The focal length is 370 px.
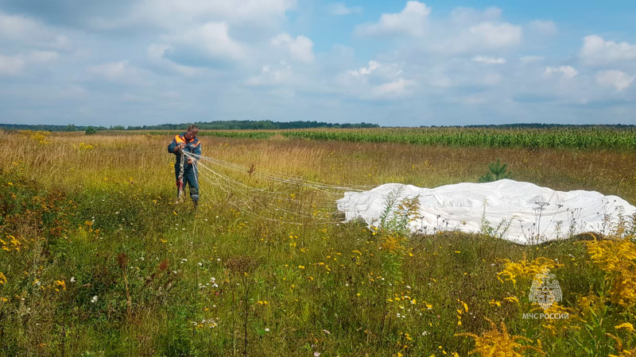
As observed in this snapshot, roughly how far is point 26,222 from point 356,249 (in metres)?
4.47

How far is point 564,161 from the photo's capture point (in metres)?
14.9

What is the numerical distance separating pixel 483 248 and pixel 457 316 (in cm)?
243

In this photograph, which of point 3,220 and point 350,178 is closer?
point 3,220

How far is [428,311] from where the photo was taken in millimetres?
3689

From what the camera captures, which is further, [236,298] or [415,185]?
[415,185]

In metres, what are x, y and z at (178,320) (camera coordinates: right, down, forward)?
(-1.17, 1.20, 3.14)

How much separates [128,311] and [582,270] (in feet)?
16.7

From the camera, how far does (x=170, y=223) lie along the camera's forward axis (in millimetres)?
6203

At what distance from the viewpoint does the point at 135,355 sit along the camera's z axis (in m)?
2.93

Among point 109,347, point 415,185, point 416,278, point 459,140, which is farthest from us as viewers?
point 459,140

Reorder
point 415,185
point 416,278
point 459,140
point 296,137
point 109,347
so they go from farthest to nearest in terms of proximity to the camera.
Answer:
point 296,137
point 459,140
point 415,185
point 416,278
point 109,347

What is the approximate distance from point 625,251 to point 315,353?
9.23ft

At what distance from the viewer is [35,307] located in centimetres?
312

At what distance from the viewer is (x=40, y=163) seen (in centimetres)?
942

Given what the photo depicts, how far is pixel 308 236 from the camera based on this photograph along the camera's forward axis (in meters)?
5.98

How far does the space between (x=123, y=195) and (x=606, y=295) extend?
8042 mm

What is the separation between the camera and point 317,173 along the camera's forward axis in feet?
39.1

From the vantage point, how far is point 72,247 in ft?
16.2

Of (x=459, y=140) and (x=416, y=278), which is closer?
(x=416, y=278)

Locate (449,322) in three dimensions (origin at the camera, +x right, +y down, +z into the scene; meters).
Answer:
(1.20, 1.31, 3.39)

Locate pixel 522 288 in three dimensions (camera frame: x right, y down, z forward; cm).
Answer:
(188, 101, 342)

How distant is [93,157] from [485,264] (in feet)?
36.5
